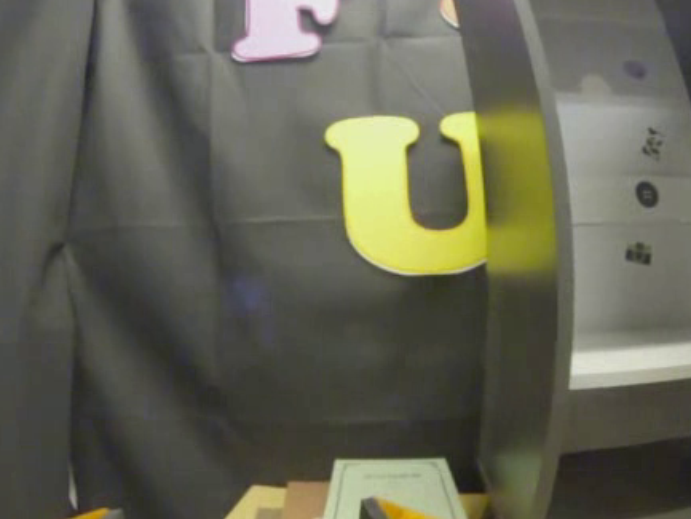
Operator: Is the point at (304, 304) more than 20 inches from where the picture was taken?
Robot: Yes.
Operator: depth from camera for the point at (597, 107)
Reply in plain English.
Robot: Close to 28.6 inches.
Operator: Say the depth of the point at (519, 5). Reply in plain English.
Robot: The point at (519, 5) sits about 16.6 inches away.
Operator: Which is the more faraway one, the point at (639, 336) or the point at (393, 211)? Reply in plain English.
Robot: The point at (393, 211), it's more distant.
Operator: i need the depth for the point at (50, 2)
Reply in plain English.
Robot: That's 35.0 inches.
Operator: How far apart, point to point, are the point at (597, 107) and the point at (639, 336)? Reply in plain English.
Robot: It comes to 15.8 inches.
